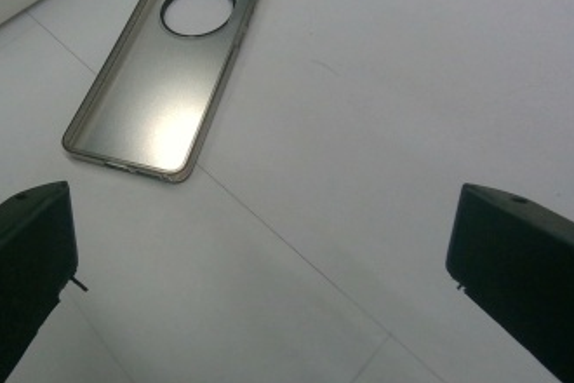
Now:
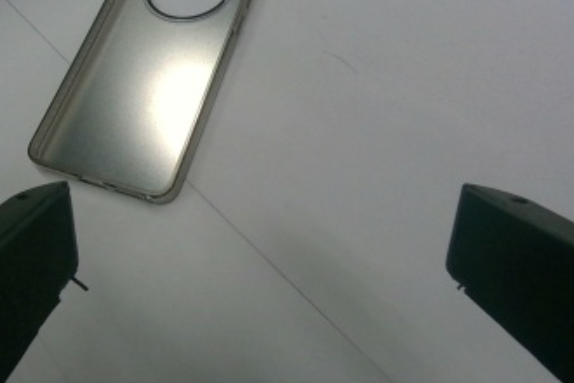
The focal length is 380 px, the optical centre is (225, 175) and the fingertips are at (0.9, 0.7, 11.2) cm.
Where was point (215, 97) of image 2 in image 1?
[220, 97]
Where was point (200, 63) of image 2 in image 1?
[207, 71]
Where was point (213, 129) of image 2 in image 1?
[219, 123]
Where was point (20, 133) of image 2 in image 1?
[52, 131]
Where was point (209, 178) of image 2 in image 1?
[217, 162]
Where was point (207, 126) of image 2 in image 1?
[215, 119]
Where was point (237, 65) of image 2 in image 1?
[239, 72]
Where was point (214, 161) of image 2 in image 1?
[221, 147]
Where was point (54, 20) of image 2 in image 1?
[83, 41]
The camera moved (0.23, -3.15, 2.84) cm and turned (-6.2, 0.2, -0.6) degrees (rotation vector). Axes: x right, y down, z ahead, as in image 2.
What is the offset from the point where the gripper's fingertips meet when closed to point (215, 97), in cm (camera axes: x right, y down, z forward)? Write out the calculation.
Same point in image 1: (220, 97)
Lens distortion: small
Without the rotation = (220, 97) rotated by (6.2, -0.2, 0.6) degrees = (220, 53)
Disparity in y = 53 - 97 = -44 px
Pixels from centre = 53 - 175 = -122 px
Depth = (focal length · move down - pixels from centre · move ahead) / disparity = (380 · (-3.15) - (-122) · 2.84) / (-44) = (-1197 - (-346.48)) / (-44) = -850.52 / (-44) = 19.3 cm
Right of the camera = (x - centre x) · depth / focal length = (215 - 225) · 19.3 / 380 = -0.5 cm
Down from the camera = (y - centre y) · depth / focal length = (97 - 175) · 19.3 / 380 = -4.0 cm
Offset = (right, down, depth) - fingertips = (-0.5, -4.0, 19.3) - (0.9, 0.7, 11.2) = (-1.4, -4.7, 8.1) cm
Between the fingers? no
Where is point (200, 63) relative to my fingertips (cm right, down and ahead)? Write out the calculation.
Same point in image 1: (207, 71)
Lens distortion: small
Without the rotation = (207, 71) rotated by (6.2, -0.2, 0.6) degrees = (206, 25)
Disparity in y = 25 - 63 = -38 px
Pixels from centre = 25 - 175 = -150 px
Depth = (focal length · move down - pixels from centre · move ahead) / disparity = (380 · (-3.15) - (-150) · 2.84) / (-38) = (-1197 - (-426)) / (-38) = -771 / (-38) = 20.3 cm
Right of the camera = (x - centre x) · depth / focal length = (200 - 225) · 20.3 / 380 = -1.3 cm
Down from the camera = (y - centre y) · depth / focal length = (63 - 175) · 20.3 / 380 = -6.0 cm
Offset = (right, down, depth) - fingertips = (-1.3, -6.0, 20.3) - (0.9, 0.7, 11.2) = (-2.2, -6.7, 9.1) cm
Between the fingers? no
